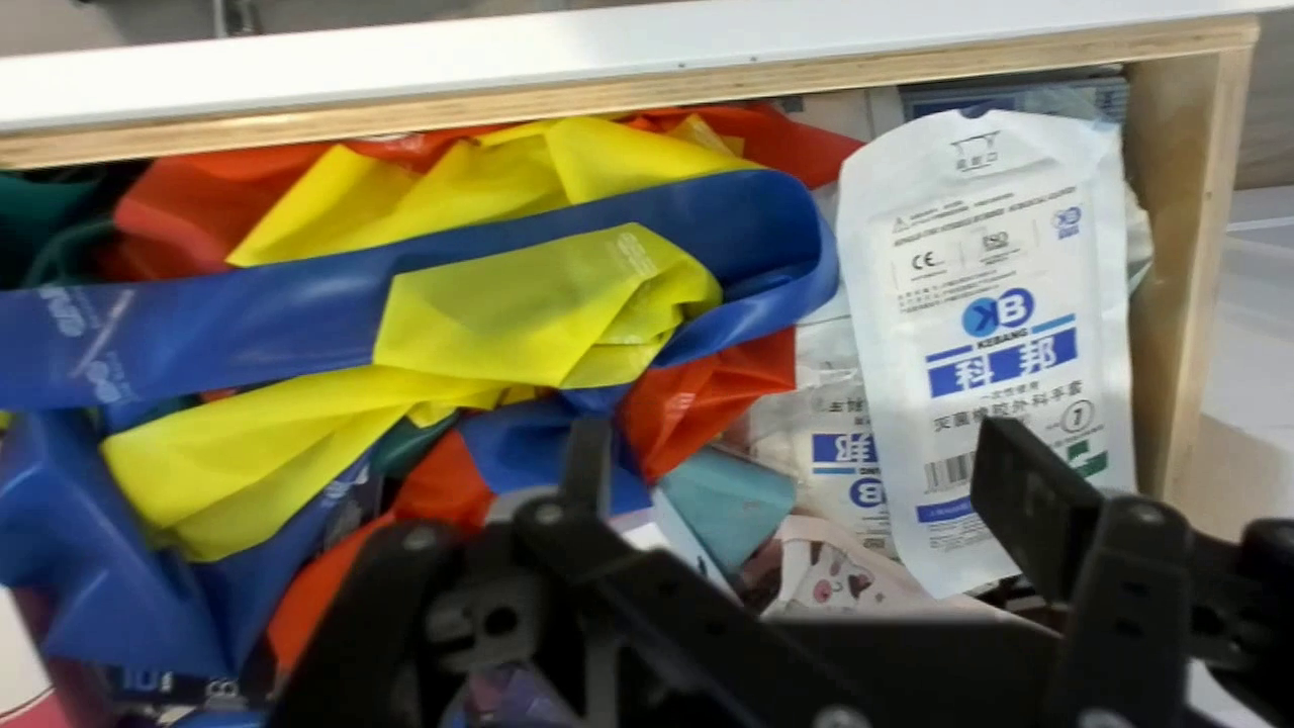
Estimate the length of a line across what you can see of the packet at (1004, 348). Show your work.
Physical span: about 13.1 cm
Edge pixels: (860, 361), (1126, 338)
Span in pixels = sqrt((1126 - 860)^2 + (361 - 338)^2) = 267 px
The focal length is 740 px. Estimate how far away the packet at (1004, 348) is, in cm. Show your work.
Distance from the camera = focal length * physical span / span in pixels = 740 * 13.1 / 267 = 36.3 cm
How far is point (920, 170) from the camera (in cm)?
32.0
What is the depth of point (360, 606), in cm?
9.5
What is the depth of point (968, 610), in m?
0.41
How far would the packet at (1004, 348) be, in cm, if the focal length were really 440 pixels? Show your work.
Distance from the camera = focal length * physical span / span in pixels = 440 * 13.1 / 267 = 21.6 cm
